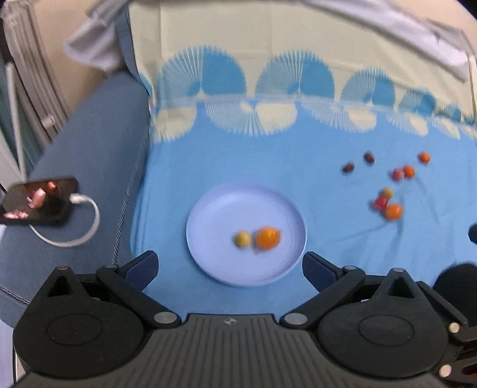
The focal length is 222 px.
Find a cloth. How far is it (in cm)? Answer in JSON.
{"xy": [268, 161], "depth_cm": 49.8}
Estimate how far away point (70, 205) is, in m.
0.24
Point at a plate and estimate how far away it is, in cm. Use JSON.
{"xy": [226, 205], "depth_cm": 40.8}
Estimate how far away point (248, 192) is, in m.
0.42
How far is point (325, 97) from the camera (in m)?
0.64
